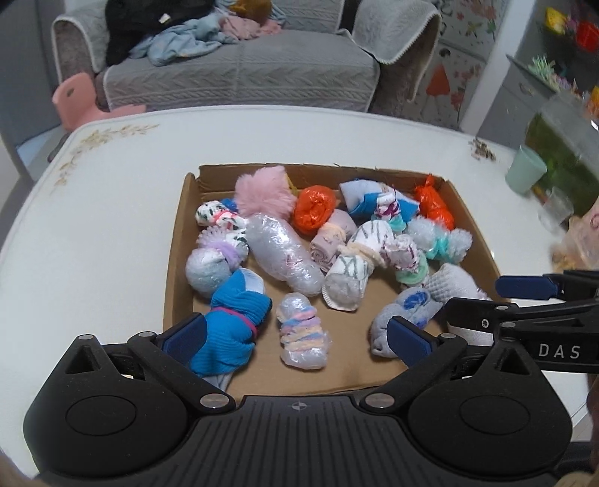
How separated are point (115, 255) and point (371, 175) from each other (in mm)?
281

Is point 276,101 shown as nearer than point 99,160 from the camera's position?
No

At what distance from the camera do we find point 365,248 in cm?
24.1

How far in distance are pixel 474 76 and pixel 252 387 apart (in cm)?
143.9

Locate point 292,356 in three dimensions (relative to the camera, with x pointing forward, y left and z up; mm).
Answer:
(205, 3, -75)

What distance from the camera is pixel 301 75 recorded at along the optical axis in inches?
30.10

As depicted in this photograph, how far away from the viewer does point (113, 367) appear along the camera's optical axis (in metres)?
0.066

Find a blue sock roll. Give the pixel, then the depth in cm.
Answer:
(232, 330), 19.1 cm

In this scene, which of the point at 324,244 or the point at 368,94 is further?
the point at 368,94

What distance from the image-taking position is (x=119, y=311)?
0.207 m

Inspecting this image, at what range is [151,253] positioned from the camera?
24.1 cm

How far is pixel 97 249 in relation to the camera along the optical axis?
9.17 inches

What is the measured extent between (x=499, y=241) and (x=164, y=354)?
37.8cm

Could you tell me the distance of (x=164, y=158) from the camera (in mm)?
310

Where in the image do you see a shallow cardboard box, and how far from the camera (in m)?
[179,224], 0.220 m

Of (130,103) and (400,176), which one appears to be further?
(130,103)

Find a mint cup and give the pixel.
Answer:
(526, 168)

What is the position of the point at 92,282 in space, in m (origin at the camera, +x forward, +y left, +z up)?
(0.215, 0.198, -0.022)

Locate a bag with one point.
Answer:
[579,239]

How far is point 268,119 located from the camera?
37.3 centimetres

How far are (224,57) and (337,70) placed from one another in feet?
1.238

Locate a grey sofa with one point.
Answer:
(240, 71)

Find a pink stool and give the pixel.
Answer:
(75, 96)
